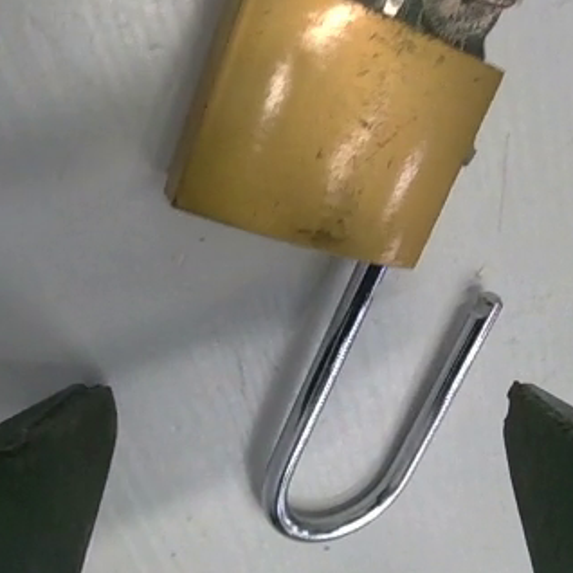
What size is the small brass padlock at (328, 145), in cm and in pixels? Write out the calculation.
True size ~ 4.4 cm
Opposite edges: (296, 242), (374, 9)
Apparent size = sqrt((374 - 296)**2 + (242 - 9)**2) = 246 px
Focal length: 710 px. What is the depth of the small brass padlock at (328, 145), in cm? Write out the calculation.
Distance from the camera = focal length * true size / apparent size = 710 * 4.4 / 246 = 12.7 cm
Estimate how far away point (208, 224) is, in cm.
14.4
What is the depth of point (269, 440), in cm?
17.6
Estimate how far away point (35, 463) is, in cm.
10.9
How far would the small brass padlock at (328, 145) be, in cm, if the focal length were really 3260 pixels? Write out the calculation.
Distance from the camera = focal length * true size / apparent size = 3260 * 4.4 / 246 = 58.3 cm
